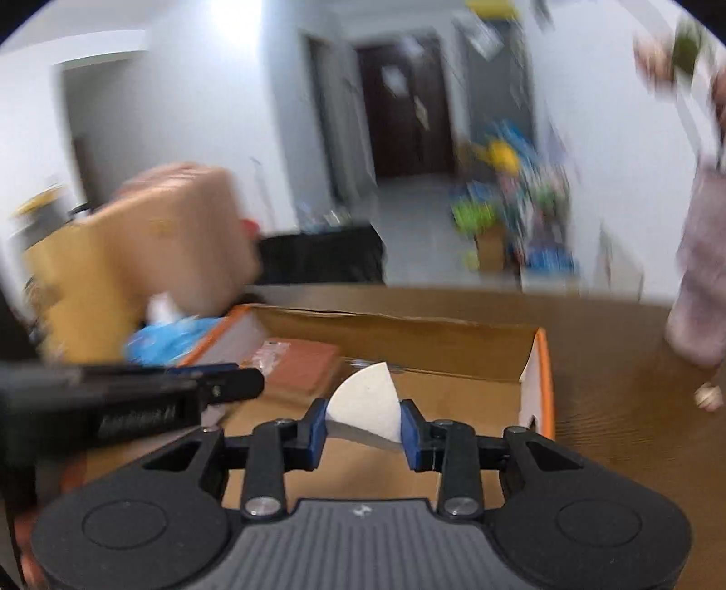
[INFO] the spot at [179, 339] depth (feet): 1
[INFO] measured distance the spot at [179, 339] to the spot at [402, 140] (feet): 14
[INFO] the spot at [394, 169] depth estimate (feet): 14
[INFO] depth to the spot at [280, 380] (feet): 1
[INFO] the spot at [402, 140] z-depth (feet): 13
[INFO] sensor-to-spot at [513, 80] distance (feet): 6
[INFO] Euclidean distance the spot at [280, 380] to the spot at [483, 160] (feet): 9
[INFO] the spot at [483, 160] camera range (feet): 8
